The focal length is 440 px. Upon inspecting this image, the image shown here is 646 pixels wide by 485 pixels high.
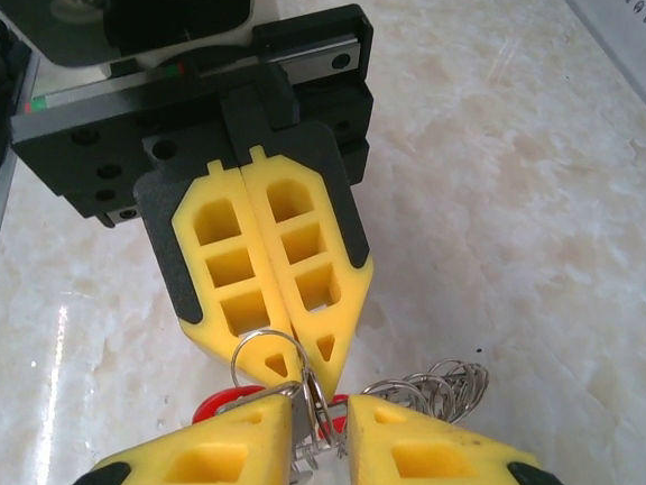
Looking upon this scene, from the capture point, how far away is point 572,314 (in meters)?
0.374

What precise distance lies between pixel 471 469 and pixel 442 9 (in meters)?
0.667

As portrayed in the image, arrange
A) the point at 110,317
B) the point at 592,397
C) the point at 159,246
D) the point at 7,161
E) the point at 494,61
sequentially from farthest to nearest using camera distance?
the point at 494,61, the point at 7,161, the point at 592,397, the point at 110,317, the point at 159,246

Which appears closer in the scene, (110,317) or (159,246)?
(159,246)

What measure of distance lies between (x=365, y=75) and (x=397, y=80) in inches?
15.51

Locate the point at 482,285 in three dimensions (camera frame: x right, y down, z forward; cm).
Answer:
(13.6, 3.7, 37.7)

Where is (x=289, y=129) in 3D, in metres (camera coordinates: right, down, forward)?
(-0.008, -0.029, 0.112)

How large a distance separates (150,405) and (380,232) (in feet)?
0.745

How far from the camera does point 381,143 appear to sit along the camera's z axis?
1.482ft

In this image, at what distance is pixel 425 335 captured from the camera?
345 mm

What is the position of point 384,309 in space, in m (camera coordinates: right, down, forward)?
(0.049, 0.053, 0.352)

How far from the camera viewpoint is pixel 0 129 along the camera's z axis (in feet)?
1.252

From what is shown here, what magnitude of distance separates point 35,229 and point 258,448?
353mm

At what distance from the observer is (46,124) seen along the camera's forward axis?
0.105m

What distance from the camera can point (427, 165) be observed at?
1.458 ft

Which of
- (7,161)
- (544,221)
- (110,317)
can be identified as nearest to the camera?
(110,317)

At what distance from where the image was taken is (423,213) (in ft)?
1.346

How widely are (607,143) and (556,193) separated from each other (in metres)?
0.121

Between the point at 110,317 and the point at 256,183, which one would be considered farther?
the point at 110,317

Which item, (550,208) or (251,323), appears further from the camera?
(550,208)

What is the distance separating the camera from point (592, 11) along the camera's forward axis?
671mm

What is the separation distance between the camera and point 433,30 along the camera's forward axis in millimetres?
578

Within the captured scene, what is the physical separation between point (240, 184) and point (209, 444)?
2.37 inches
